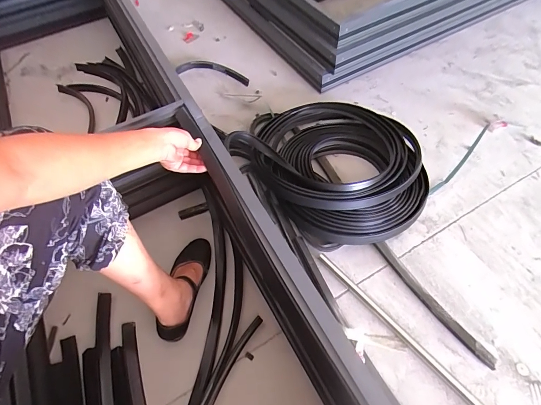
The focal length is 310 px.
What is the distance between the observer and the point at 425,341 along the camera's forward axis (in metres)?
0.71

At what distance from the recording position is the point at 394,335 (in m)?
0.72

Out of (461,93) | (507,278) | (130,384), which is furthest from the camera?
(461,93)

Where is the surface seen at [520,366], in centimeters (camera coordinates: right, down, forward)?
(54.3, 35.6, 67.9)

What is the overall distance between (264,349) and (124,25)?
1.05 meters

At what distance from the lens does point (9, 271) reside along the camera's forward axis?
0.40 m

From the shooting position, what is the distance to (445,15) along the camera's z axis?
1.15 m

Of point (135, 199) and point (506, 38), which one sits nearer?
point (135, 199)

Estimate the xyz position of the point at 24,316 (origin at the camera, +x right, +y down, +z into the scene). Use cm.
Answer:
(-33.5, 15.5, 42.5)

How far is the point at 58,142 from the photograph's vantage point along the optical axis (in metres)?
0.41

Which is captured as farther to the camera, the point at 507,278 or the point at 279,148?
the point at 279,148

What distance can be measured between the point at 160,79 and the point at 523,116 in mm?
1164

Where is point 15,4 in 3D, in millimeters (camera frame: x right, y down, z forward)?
(-1126, -876, 1381)

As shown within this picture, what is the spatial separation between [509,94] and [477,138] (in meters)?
0.31

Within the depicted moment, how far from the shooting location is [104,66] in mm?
1292

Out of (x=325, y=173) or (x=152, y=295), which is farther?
(x=325, y=173)

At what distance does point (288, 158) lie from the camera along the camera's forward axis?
0.95 m

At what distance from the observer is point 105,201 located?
0.51 meters

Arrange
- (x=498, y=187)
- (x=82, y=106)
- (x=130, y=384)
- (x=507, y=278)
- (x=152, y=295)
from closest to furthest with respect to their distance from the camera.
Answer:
(x=152, y=295)
(x=130, y=384)
(x=507, y=278)
(x=498, y=187)
(x=82, y=106)

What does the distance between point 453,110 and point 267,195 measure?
71.8 centimetres

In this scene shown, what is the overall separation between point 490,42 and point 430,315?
3.736ft

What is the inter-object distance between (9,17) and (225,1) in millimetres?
988

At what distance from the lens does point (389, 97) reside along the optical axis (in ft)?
3.70
